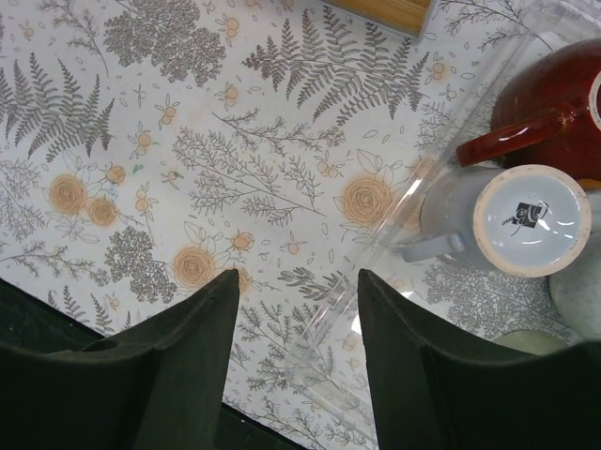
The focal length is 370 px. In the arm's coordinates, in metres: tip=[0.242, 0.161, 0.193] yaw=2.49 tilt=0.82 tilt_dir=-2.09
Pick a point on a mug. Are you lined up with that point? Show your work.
Mug: pixel (546, 121)
Spot straight below the gripper: (330, 238)
Gap right in the picture: about 0.142 m
Gap up in the picture: about 0.082 m
Picture right, in the arm's axes = (cos(yaw), sin(yaw)) = (cos(2.49), sin(2.49)) = (-0.795, 0.606)
Picture up, in the arm's axes = (-sin(yaw), cos(yaw)) = (-0.606, -0.795)
Move = gap right * picture right + gap up * picture up = 0.142 * (-0.795, 0.606) + 0.082 * (-0.606, -0.795) = (-0.163, 0.021) m
New position = tip + move = (0.242, 0.161) + (-0.163, 0.021) = (0.079, 0.182) m
Length of the move = sqrt((-0.163)^2 + 0.021^2) = 0.164 m
Lined up (within 0.02 m)? 0.164 >= 0.02, so no
